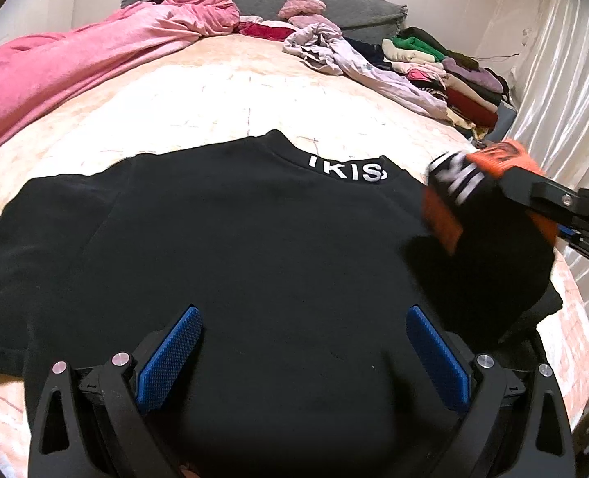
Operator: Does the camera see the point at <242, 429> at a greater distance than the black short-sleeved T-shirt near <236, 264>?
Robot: Nope
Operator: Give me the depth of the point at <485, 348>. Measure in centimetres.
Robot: 14 centimetres
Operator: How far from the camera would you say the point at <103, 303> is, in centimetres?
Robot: 9 centimetres
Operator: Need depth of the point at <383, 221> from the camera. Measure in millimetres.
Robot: 193 millimetres
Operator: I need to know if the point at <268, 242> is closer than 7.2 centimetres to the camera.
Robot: Nope
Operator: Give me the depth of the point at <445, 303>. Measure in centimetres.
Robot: 16 centimetres
